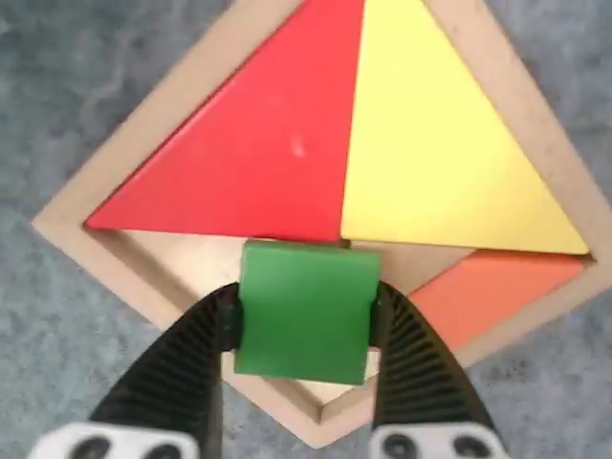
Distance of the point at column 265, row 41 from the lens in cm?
9.8
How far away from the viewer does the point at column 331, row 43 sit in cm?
9.7
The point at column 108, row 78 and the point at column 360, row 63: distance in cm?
6.4
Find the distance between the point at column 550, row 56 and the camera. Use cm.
10.8
